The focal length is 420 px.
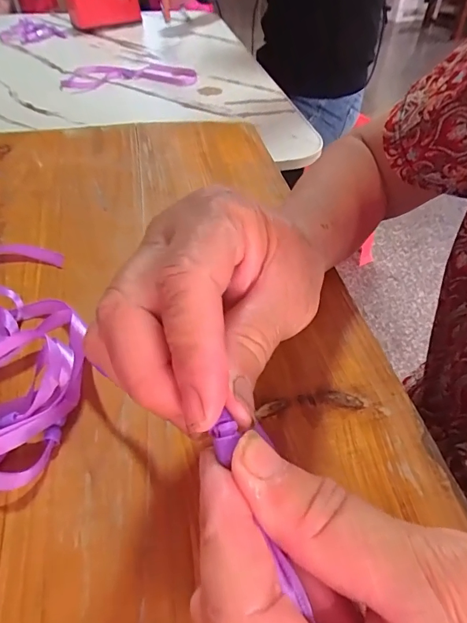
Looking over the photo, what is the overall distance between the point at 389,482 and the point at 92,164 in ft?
1.273

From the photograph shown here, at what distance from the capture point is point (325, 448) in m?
0.226

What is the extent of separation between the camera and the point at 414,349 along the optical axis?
1.229m

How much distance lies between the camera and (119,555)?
18.4cm

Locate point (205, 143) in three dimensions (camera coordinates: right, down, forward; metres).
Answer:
(-0.031, -0.186, 0.462)

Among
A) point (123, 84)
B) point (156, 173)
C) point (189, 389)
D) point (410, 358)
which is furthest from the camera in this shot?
point (410, 358)

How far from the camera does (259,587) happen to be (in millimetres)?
94

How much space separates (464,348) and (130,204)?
0.299 meters

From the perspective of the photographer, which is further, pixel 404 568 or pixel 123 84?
pixel 123 84

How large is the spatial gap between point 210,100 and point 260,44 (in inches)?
21.87

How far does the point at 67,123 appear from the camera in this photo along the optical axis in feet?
2.006

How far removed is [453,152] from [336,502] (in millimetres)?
253

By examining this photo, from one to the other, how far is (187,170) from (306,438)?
0.977ft

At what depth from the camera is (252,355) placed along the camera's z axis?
13.9 centimetres

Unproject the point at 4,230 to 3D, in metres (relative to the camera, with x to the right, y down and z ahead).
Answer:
(-0.190, -0.067, 0.344)

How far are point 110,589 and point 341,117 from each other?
109.4 centimetres

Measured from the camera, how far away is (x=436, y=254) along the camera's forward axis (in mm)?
1515

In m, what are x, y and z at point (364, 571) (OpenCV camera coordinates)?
(0.030, 0.059, 0.095)

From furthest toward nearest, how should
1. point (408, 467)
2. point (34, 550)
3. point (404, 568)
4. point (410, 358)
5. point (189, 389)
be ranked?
point (410, 358) → point (408, 467) → point (34, 550) → point (189, 389) → point (404, 568)

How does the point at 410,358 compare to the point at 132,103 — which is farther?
the point at 410,358

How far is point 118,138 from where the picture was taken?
455mm

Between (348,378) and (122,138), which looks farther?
(122,138)

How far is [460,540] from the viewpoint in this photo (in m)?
0.100
